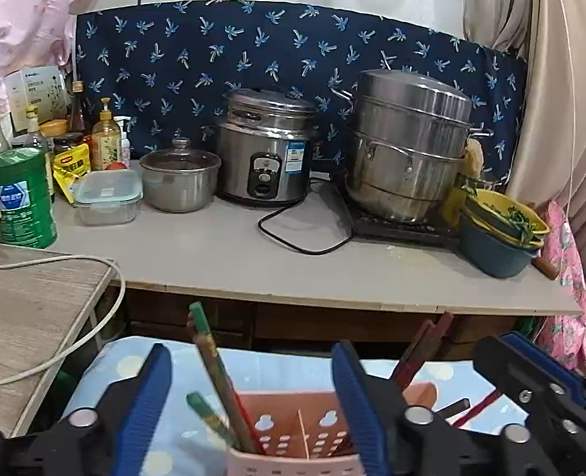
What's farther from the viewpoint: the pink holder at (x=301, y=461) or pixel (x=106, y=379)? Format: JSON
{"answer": "pixel (x=106, y=379)"}
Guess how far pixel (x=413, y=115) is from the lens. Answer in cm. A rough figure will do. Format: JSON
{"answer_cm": 65}
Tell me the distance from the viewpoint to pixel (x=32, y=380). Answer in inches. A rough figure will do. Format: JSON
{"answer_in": 11}
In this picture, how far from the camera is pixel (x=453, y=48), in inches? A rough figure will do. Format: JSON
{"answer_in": 36}
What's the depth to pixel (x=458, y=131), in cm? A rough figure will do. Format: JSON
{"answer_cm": 68}
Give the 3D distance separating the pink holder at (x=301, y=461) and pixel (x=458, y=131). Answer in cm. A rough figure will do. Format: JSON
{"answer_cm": 70}
